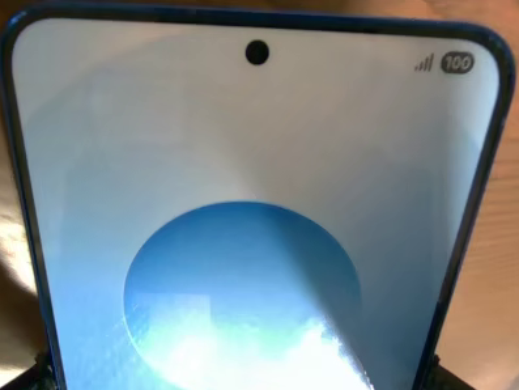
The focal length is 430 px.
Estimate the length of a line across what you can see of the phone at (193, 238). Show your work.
Physical size ≈ 8.0 cm
Opposite edges: (29, 238), (468, 238)
Size in pixels = 468 - 29 = 439 px
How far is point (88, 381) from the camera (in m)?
0.089
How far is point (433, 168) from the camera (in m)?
0.072
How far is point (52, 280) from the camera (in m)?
0.079
